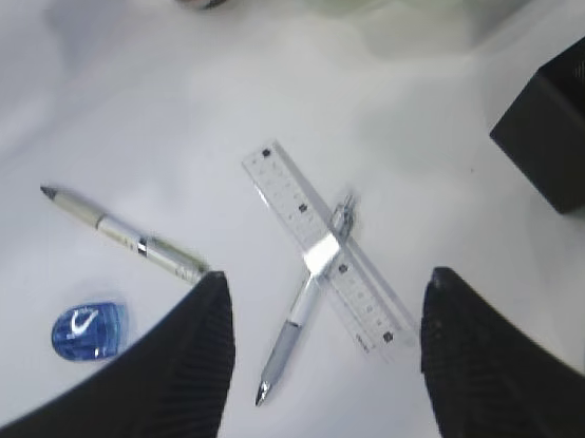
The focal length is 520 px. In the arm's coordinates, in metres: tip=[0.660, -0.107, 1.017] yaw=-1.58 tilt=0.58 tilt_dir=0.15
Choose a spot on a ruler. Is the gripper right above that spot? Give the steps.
Ruler: pixel (327, 253)
Spot straight below the gripper: (353, 263)
Offset right in the image ≈ -0.016 m
Offset up in the image ≈ 0.006 m
Image right, in the arm's axes = (cos(yaw), sin(yaw)) = (cos(-1.58), sin(-1.58)) = (-0.009, -1.000)
Image up, in the arm's axes = (-sin(yaw), cos(yaw)) = (1.000, -0.009)
Move = offset right · image right + offset up · image up = -0.016 · (-0.009, -1.000) + 0.006 · (1.000, -0.009) = (0.006, 0.016) m
New position = tip + move = (0.660, -0.107) + (0.006, 0.016) = (0.666, -0.091) m
Length of the move = √(0.006² + 0.016²) = 0.017 m
Lined up (within 0.02 m)? 0.017 < 0.02, so yes
